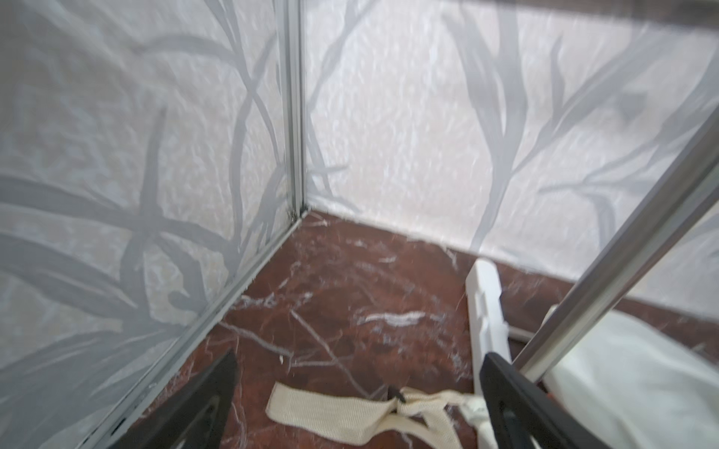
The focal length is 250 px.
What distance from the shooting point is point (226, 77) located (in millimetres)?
324

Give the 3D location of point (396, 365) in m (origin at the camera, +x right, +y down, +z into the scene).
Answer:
(0.046, 0.160, 0.302)

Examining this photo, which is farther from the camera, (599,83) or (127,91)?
(599,83)

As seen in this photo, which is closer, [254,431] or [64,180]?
[64,180]

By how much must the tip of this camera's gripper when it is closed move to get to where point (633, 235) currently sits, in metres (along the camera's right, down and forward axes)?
(0.157, -0.044, 0.048)

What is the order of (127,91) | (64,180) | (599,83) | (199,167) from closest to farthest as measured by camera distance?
1. (64,180)
2. (127,91)
3. (199,167)
4. (599,83)

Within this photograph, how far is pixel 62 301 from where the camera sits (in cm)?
21.8

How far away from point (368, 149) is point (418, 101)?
4.58 inches

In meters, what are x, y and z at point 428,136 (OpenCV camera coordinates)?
(0.123, -0.142, 0.440)

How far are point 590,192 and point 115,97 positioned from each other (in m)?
0.628

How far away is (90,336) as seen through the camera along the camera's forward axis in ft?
0.803

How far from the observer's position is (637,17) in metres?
0.306

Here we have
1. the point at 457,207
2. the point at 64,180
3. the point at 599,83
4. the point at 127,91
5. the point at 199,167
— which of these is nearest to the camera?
the point at 64,180

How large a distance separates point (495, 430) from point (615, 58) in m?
0.464

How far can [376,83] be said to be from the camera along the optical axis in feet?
1.378

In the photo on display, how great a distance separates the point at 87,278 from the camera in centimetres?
23.2

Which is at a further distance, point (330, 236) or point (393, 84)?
point (330, 236)

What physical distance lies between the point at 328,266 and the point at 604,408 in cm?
33.1

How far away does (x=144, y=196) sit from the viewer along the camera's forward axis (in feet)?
0.863

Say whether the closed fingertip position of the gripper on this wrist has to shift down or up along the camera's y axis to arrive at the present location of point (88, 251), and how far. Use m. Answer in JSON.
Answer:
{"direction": "up", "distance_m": 0.027}

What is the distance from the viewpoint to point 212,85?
0.308 metres

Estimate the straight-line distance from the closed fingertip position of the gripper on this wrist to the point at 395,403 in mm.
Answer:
188

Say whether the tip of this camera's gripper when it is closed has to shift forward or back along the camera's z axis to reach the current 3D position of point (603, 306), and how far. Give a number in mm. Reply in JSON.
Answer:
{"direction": "forward", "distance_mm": 69}

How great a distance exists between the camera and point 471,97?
39.3 cm

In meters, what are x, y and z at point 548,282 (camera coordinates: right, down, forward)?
(0.336, 0.097, 0.443)

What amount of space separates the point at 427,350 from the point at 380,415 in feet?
0.365
